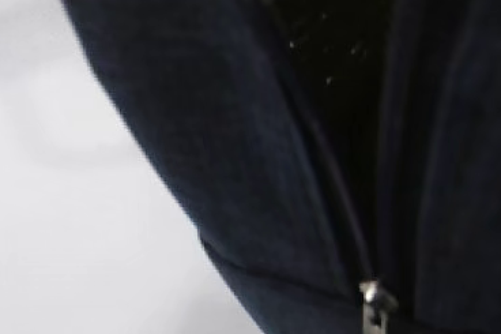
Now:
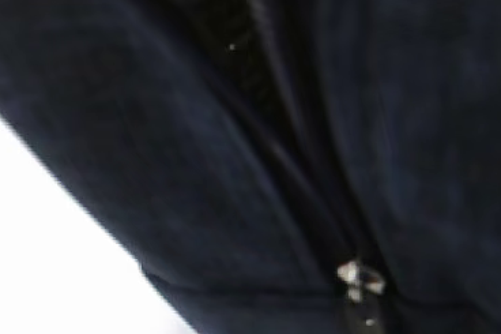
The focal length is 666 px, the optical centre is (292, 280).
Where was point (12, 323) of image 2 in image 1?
[38, 279]
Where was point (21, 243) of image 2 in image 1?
[48, 204]
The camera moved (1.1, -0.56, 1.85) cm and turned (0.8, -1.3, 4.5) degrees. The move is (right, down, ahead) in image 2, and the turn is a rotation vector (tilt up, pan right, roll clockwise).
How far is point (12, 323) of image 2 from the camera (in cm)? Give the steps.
Same point in image 1: (38, 279)
Lens distortion: small
Without the rotation = (38, 279) rotated by (-0.8, 1.3, -4.5) degrees = (56, 307)
Disparity in x = 56 − 12 = 44 px
Pixels from centre = 56 − 292 = -236 px
Depth = (focal length × move right − pixels from centre × move ahead) ÷ disparity = (666 × 1.1 − (-236) × 1.85) ÷ 44 = (732.6 − (-436.6)) ÷ 44 = 1169.2 ÷ 44 = 26.6 cm
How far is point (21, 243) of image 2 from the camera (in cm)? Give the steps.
Same point in image 1: (48, 204)
Lens distortion: small
Without the rotation = (48, 204) rotated by (-0.8, 1.3, -4.5) degrees = (61, 233)
Disparity in x = 61 − 21 = 40 px
Pixels from centre = 61 − 292 = -231 px
Depth = (focal length × move right − pixels from centre × move ahead) ÷ disparity = (666 × 1.1 − (-231) × 1.85) ÷ 40 = (732.6 − (-427.35)) ÷ 40 = 1159.95 ÷ 40 = 29.0 cm
